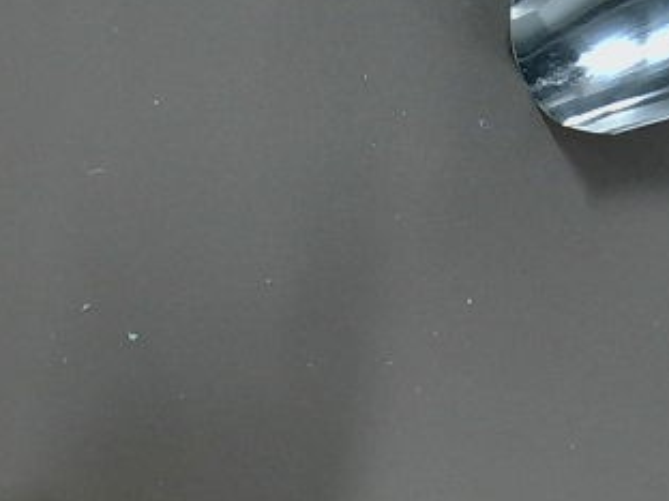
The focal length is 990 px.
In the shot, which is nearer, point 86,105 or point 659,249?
point 659,249

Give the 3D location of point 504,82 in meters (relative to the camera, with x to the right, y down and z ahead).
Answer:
(0.060, -0.059, 0.347)

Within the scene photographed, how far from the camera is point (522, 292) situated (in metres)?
0.337

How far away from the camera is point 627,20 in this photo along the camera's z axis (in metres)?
0.328

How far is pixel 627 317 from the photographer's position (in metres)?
0.332

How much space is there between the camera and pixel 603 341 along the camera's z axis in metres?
0.332

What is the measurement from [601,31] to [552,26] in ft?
0.054

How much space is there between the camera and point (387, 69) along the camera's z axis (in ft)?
1.159

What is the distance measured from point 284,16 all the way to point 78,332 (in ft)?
0.435

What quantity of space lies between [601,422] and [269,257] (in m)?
0.128

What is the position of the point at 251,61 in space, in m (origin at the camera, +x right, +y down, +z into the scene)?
(-0.028, -0.066, 0.359)

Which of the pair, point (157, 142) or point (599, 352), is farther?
point (157, 142)

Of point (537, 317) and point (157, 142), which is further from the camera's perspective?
point (157, 142)

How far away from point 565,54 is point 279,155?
0.104 meters

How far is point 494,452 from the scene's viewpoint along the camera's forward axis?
0.332 metres

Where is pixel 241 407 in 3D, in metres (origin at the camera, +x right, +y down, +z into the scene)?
(-0.032, 0.055, 0.345)

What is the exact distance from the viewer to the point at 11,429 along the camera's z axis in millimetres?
354

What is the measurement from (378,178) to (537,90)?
0.062m

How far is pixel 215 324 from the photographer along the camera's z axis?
0.349 m

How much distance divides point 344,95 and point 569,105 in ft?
0.257

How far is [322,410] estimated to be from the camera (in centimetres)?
34.1
